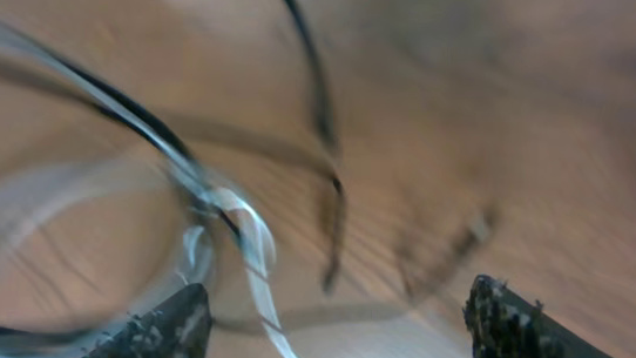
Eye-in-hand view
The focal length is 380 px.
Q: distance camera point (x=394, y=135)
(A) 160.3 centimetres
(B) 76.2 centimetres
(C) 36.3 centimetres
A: C
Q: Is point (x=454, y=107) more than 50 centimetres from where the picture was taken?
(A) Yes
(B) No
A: B
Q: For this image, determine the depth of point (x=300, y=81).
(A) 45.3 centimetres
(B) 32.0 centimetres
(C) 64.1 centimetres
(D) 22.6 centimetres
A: A
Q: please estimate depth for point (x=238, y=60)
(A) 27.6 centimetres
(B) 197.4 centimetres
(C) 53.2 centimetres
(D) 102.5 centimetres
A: C
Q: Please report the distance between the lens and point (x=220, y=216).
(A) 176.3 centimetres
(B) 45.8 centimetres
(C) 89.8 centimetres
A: B
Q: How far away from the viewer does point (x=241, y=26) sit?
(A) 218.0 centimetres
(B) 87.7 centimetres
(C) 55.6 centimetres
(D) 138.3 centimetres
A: C
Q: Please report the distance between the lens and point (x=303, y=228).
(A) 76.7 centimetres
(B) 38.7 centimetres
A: B
